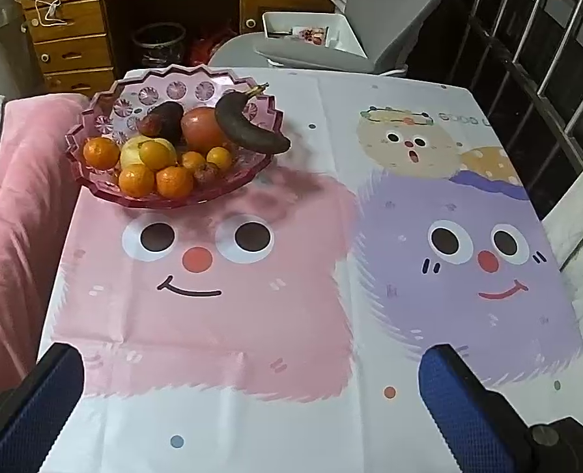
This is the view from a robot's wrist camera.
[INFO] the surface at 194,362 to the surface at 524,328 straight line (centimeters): 39.6
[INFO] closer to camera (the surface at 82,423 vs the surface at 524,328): surface at 82,423
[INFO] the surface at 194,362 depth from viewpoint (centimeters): 38.0
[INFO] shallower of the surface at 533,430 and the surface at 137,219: surface at 533,430
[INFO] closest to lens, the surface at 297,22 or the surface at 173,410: surface at 173,410
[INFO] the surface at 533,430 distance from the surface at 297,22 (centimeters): 122.1
